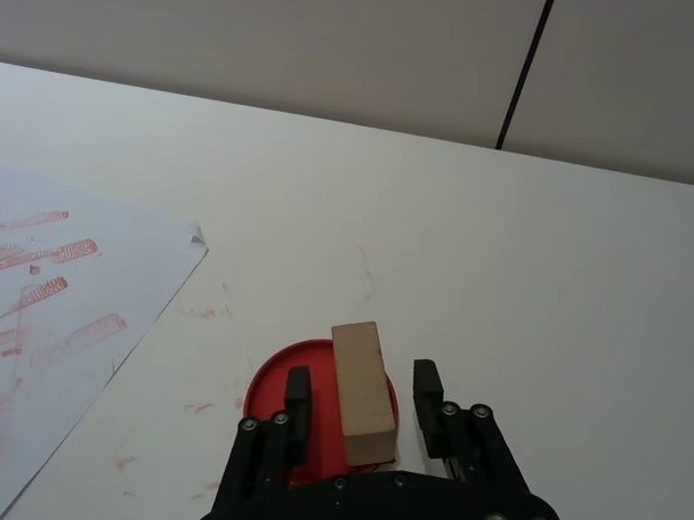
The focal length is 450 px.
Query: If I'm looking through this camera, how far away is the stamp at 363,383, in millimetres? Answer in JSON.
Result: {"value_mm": 160}
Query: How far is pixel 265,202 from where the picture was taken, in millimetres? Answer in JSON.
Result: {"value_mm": 277}
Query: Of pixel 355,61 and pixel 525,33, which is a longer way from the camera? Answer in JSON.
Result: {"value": "pixel 355,61"}
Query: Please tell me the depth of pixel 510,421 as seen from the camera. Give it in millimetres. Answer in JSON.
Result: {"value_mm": 193}
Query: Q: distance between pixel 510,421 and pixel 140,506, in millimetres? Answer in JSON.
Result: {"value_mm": 153}
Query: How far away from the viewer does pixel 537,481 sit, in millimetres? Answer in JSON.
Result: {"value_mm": 176}
